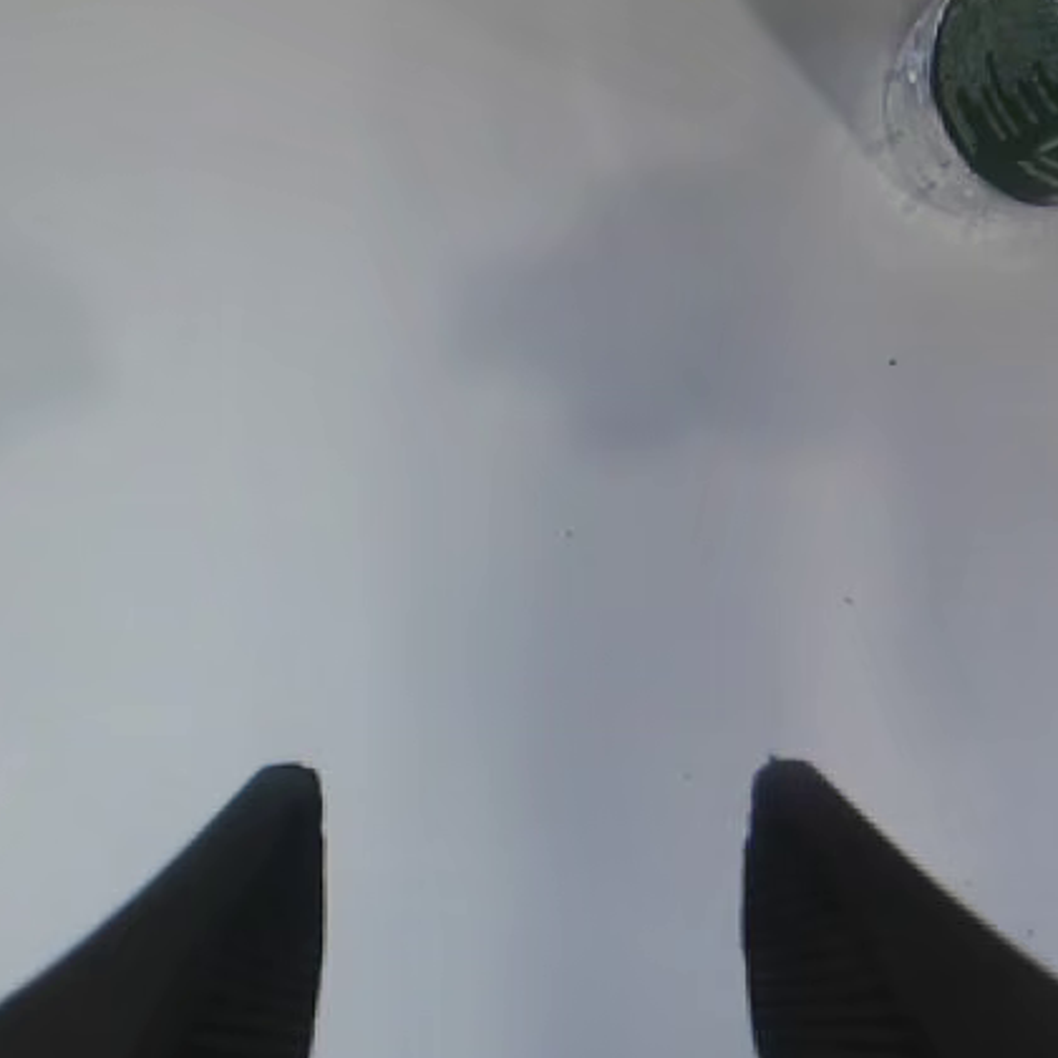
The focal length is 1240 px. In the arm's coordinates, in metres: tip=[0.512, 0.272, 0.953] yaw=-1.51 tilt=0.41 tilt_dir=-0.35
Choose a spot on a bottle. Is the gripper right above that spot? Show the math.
Bottle: pixel (1054, 81)
Spot straight below the gripper: (397, 664)
Gap right in the picture ≈ 0.124 m
Gap up in the picture ≈ 0.123 m
Picture right, in the arm's axes = (cos(yaw), sin(yaw)) = (cos(-1.51), sin(-1.51)) = (0.061, -0.998)
Picture up, in the arm's axes = (-sin(yaw), cos(yaw)) = (0.998, 0.061)
Move = gap right × picture right + gap up × picture up = 0.124 × (0.061, -0.998) + 0.123 × (0.998, 0.061) = (0.130, -0.116) m
Target = tip + move = (0.512, 0.272) + (0.130, -0.116) = (0.642, 0.156) m
Distance to move = √(0.130² + (-0.116)²) = 0.174 m
Lined up (within 0.02 m)? 0.174 ≥ 0.02, so no
